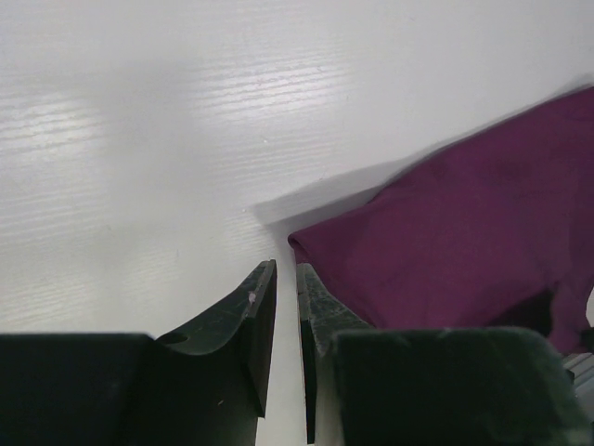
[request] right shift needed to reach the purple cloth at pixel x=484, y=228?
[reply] yes
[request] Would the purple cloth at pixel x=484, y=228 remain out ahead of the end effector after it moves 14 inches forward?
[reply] no
